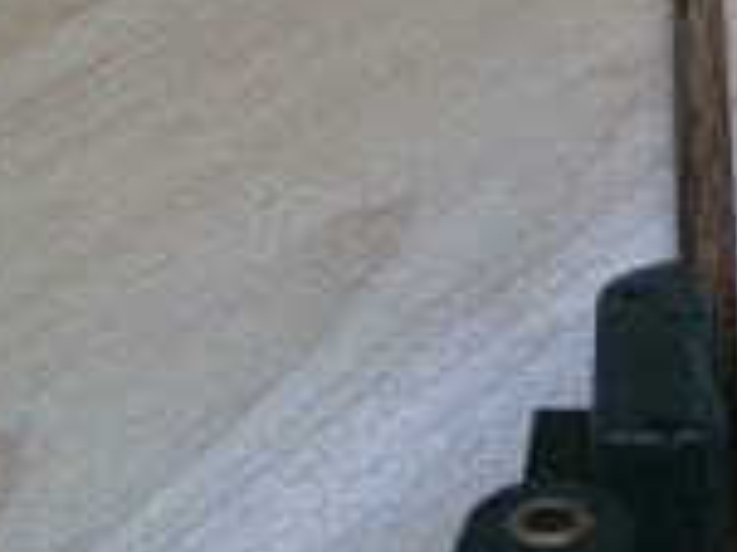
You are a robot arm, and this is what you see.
- Along the viewing direction, how far away is the stick at (705, 75)? Measure in cm.
- Around 12.4 cm.
- Give the depth of the point at (309, 241) relative to the camera. Measure in cm.
- Around 13.0 cm.
- The point at (65, 222) — depth? Measure in cm.
- Around 14.0 cm.
- Next, the distance between the stick at (705, 75) and the point at (65, 222). Measure in cm.
- Around 8.0 cm.
- In this picture, how far from the camera is the point at (431, 315)? Measure in cm.
- Around 12.1 cm.
- what is distance of the point at (314, 344) to the camera
Measure in cm.
- Around 12.4 cm.
